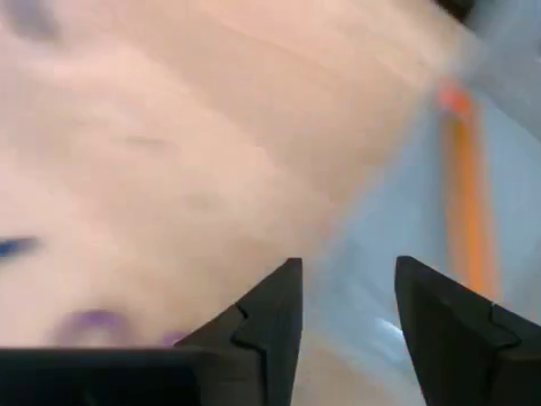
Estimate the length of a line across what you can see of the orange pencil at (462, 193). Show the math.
Physical size ≈ 3.0 cm
Endpoints: (444, 196), (488, 191)
Size in the image = √((488 − 444)² + (196 − 191)²) = 44 px
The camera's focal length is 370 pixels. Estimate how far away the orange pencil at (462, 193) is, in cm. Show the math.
Depth = focal length × physical size / size in the image = 370 × 3.0 / 44 = 25.2 cm
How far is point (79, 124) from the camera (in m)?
0.221
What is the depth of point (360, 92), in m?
0.247
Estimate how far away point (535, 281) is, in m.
0.244
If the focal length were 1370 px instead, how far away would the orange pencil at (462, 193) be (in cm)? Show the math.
Depth = focal length × physical size / size in the image = 1370 × 3.0 / 44 = 93.4 cm
